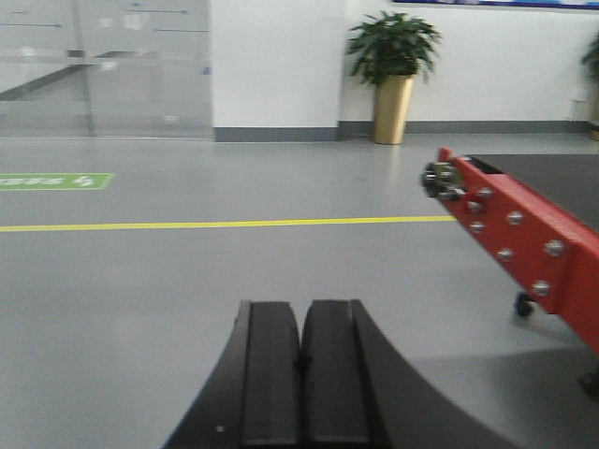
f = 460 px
Estimate the camera's range to pixel [278, 79].
[A] 6.80 m [B] 28.02 m [C] 3.35 m [D] 13.81 m
C
Depth to pixel [337, 377], please.
[A] 0.11 m [B] 0.07 m
A
If I'm looking through this camera, how far away is the red-framed cart at pixel [524, 243]?
[A] 0.67 m [B] 0.45 m
A
Tell me: pixel [516, 245] or pixel [212, 232], which is nearer the camera?
[A] pixel [516, 245] [B] pixel [212, 232]
A
